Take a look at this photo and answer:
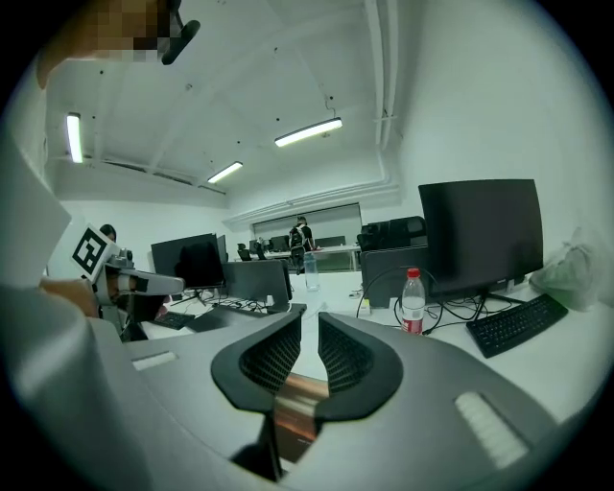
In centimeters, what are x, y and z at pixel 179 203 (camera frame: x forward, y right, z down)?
(322.1, -366.8, -107.3)

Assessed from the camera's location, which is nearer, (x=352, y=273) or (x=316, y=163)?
(x=352, y=273)

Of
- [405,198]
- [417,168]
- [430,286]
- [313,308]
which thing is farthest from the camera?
[405,198]

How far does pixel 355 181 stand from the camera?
3.101 metres

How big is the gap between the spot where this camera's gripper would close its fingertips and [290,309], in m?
0.596

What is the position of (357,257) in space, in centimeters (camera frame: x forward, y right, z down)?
(298.5, 103.9, 34.4)

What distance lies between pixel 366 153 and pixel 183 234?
5.115m

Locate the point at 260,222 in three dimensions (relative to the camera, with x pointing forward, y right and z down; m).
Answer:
(4.740, -1.649, -0.664)

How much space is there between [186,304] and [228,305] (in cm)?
38.6

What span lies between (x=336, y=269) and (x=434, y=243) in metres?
3.365

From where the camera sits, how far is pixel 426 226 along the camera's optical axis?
36.7 centimetres

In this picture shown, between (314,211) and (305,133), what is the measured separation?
219.8cm

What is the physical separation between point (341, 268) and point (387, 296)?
3.126 metres

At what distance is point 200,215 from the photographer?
12.506 ft

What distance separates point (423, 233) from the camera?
1.045m

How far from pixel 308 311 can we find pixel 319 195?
118.97 inches

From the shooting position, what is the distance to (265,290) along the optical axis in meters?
0.768

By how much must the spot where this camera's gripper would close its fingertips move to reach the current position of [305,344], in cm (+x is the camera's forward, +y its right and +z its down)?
(31.4, -0.4, 29.2)

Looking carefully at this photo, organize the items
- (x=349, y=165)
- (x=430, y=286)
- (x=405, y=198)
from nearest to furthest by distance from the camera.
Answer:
1. (x=430, y=286)
2. (x=405, y=198)
3. (x=349, y=165)

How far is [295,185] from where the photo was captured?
12.141 feet

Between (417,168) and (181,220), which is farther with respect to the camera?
(181,220)

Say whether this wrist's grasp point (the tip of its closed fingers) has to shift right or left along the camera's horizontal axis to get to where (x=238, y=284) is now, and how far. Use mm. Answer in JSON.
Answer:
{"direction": "left", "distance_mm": 443}

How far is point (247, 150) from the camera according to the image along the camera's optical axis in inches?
118.58

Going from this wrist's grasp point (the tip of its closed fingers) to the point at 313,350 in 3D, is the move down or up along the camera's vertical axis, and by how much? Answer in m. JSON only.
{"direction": "down", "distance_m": 0.288}

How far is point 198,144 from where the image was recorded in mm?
2366

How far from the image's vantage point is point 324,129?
6.582ft

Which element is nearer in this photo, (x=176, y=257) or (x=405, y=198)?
(x=176, y=257)
